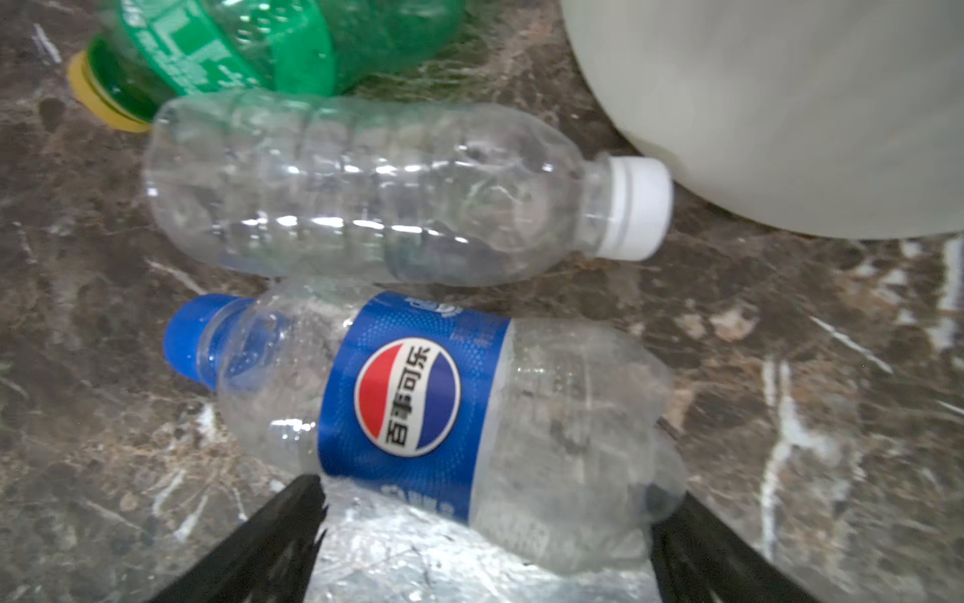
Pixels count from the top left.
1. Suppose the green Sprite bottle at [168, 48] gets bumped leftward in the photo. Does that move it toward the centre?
no
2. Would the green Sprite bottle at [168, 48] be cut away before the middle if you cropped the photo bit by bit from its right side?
no
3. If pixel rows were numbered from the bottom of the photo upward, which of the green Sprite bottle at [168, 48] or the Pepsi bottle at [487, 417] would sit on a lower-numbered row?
the Pepsi bottle
